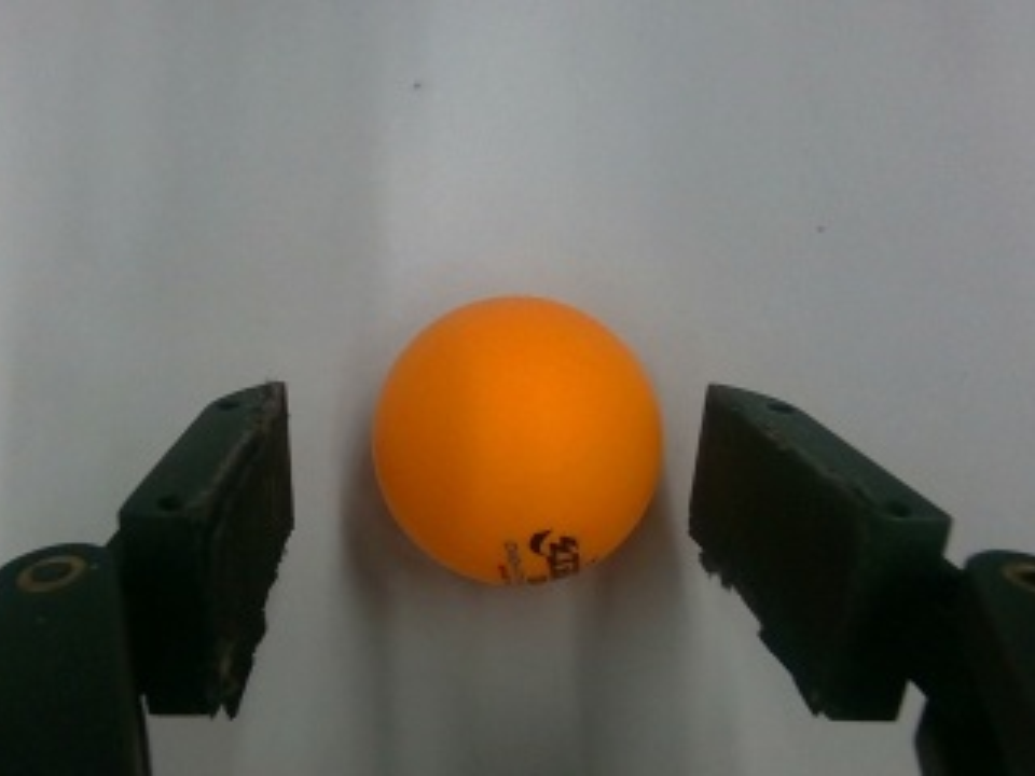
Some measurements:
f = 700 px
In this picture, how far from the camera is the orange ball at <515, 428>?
87 mm
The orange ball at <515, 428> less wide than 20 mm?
no
